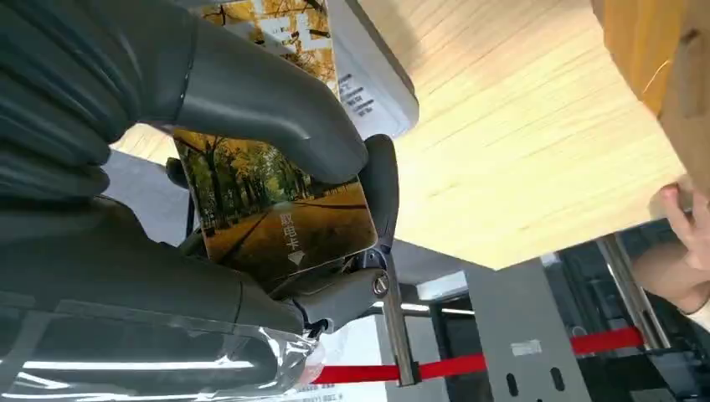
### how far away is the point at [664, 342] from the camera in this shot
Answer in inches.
Around 39.1 in.

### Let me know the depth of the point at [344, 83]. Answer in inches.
About 5.2 in from the camera.

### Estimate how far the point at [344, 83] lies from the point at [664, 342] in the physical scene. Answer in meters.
Just about 1.290 m.

